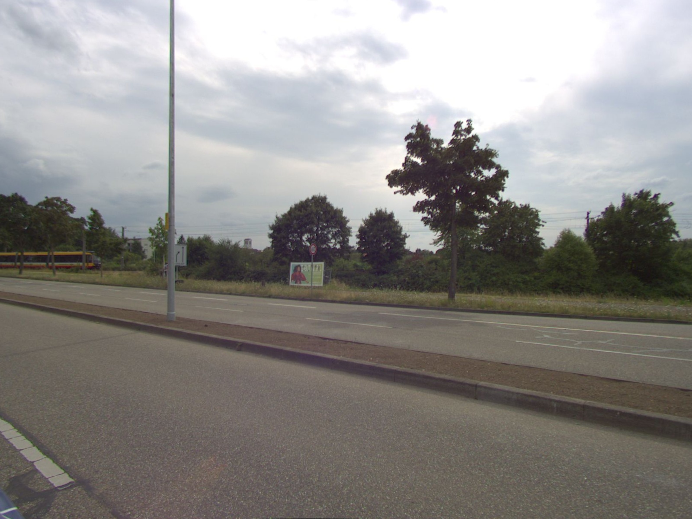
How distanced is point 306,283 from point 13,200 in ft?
154

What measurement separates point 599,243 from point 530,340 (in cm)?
4720

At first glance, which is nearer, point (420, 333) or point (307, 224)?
point (420, 333)

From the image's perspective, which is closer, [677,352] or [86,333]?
[677,352]

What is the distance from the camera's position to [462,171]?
1868 cm

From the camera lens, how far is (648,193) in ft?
167

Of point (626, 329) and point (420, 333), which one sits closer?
point (420, 333)

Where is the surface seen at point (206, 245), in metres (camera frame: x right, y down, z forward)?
(-19.81, -1.87, 59.85)

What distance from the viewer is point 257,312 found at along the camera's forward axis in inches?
637

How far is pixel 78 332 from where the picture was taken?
986 cm

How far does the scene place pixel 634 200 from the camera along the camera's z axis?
158ft

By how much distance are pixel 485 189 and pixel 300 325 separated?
36.3 ft

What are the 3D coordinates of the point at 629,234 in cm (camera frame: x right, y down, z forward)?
(2968, -256, 4754)

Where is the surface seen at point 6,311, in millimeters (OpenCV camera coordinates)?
(-12355, 1831, 14878)

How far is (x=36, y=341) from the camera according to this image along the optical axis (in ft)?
28.1

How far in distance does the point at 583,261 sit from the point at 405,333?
4400 centimetres

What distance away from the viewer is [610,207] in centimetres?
4994

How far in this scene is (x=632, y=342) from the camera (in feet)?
33.3

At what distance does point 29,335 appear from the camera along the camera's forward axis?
932 cm

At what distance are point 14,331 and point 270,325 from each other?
6.30 m

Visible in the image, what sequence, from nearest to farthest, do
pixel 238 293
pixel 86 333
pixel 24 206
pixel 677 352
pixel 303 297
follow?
pixel 677 352 < pixel 86 333 < pixel 303 297 < pixel 238 293 < pixel 24 206

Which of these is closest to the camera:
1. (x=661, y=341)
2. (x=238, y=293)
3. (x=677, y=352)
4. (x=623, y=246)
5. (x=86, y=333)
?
(x=677, y=352)

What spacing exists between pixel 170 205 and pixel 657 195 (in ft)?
191
